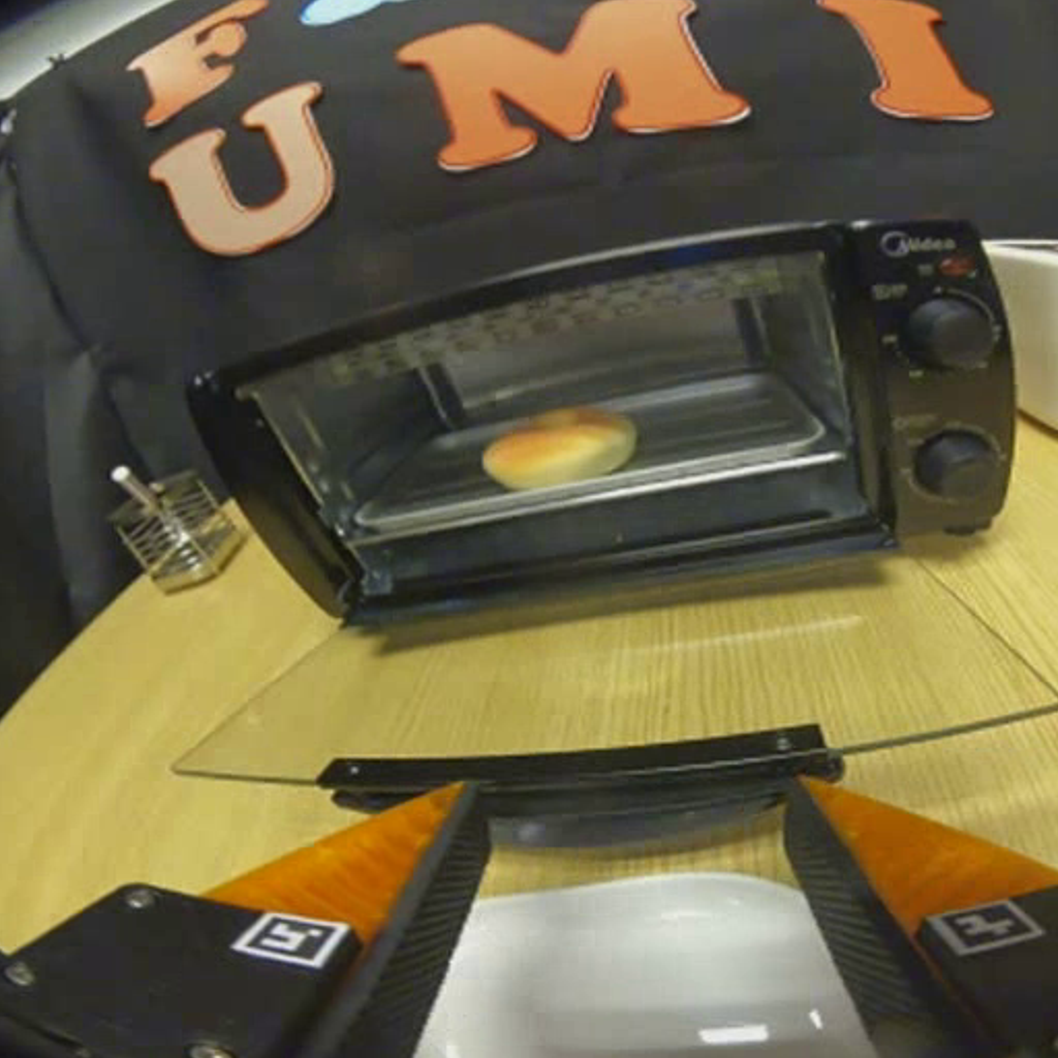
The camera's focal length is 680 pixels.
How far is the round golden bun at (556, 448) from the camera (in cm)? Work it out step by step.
True span ~ 7.6 cm
Opposite edges: (485, 463), (634, 433)
Span in pixels = sqrt((634 - 485)**2 + (463 - 433)**2) = 152 px
Depth = focal length * true span / span in pixels = 680 * 7.6 / 152 = 34.0 cm
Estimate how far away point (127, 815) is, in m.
0.268
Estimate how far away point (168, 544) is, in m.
0.522
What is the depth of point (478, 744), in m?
0.273
